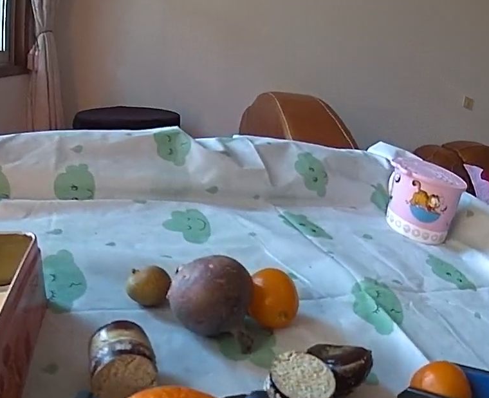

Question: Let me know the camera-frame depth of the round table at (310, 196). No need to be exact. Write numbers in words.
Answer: Nineteen inches.

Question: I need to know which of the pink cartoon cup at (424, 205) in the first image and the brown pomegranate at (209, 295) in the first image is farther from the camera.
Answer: The pink cartoon cup.

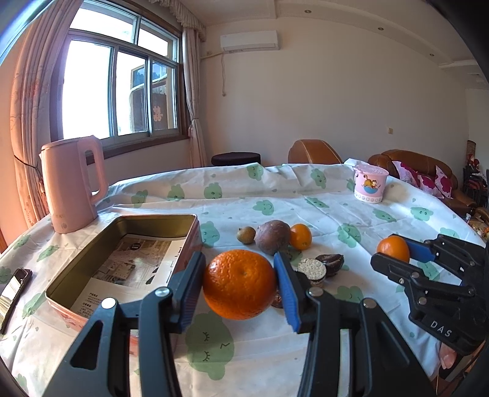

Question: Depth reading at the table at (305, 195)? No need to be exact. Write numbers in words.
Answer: Seventeen inches.

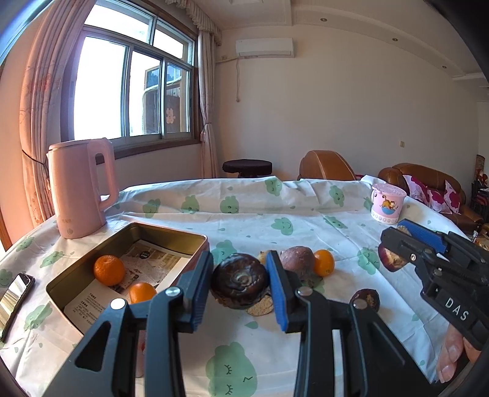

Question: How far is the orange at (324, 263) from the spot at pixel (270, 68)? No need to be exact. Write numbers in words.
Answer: One hundred five inches.

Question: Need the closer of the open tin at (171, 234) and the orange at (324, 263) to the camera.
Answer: The orange.

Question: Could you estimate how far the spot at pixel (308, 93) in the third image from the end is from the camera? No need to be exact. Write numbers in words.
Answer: Ninety-nine inches.

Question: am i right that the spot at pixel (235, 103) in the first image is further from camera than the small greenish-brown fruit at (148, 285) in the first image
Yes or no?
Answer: Yes.

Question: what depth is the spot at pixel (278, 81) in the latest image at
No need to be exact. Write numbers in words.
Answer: Eighty inches.

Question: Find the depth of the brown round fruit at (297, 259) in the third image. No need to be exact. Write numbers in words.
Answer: Eight inches.

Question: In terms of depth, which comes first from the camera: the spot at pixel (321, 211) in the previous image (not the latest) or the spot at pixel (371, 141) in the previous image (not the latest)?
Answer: The spot at pixel (321, 211) in the previous image (not the latest).

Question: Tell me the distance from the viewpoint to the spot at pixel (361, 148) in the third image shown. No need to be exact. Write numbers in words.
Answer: Eighty-two inches.

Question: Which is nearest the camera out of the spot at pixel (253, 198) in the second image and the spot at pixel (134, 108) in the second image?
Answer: The spot at pixel (253, 198) in the second image.

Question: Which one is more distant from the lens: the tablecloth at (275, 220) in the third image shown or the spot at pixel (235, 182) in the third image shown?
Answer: The spot at pixel (235, 182) in the third image shown.

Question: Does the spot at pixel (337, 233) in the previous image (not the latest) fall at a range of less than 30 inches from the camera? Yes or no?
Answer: Yes.

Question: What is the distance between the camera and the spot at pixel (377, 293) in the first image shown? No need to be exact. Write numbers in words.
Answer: Twelve inches.

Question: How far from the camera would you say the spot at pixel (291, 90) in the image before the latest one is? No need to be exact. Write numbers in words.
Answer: Eighty-one inches.

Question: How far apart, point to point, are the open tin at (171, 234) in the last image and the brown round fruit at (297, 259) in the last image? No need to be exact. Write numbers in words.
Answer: Seven inches.

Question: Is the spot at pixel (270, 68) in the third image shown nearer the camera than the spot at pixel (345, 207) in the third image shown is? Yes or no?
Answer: No.

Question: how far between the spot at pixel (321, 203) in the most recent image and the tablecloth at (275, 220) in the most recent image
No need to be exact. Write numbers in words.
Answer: Five inches.

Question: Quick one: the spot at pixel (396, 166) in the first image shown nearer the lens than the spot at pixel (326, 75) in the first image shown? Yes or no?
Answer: Yes.

